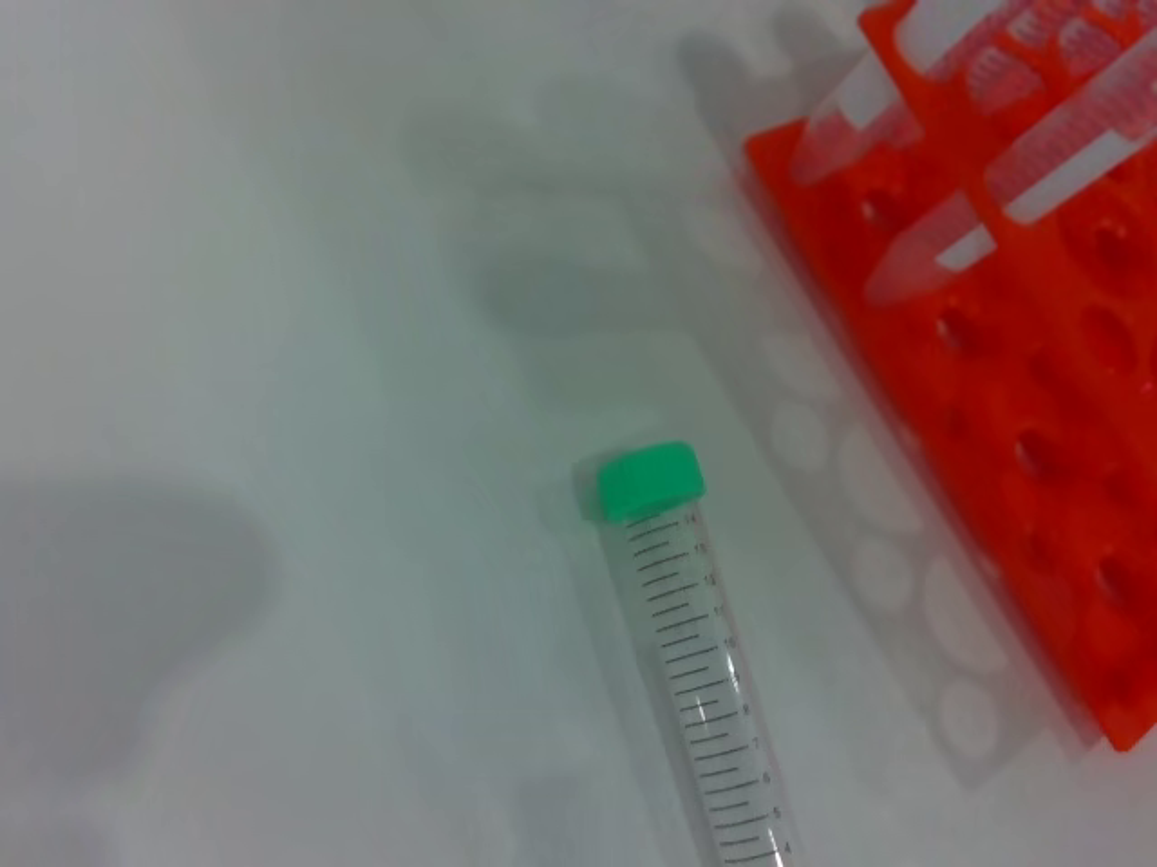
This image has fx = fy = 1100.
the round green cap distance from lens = 20.8 centimetres
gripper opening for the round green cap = 1.2 centimetres
